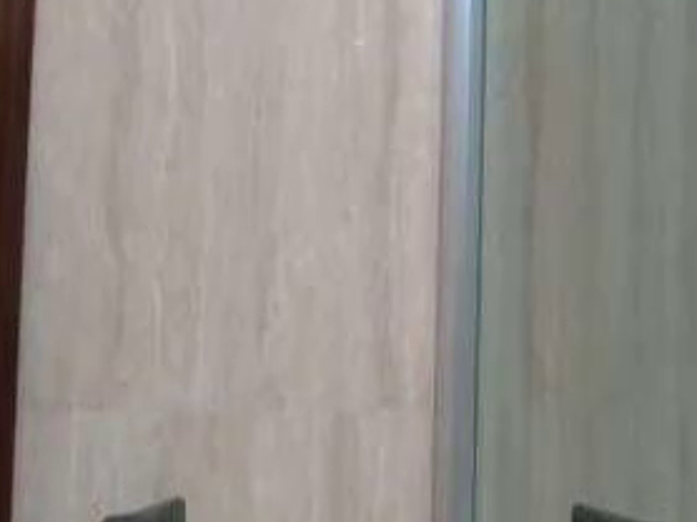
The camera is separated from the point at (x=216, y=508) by seventy-seven centimetres.
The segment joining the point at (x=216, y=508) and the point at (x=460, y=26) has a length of fifty centimetres.
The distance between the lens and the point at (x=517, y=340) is ninety centimetres.
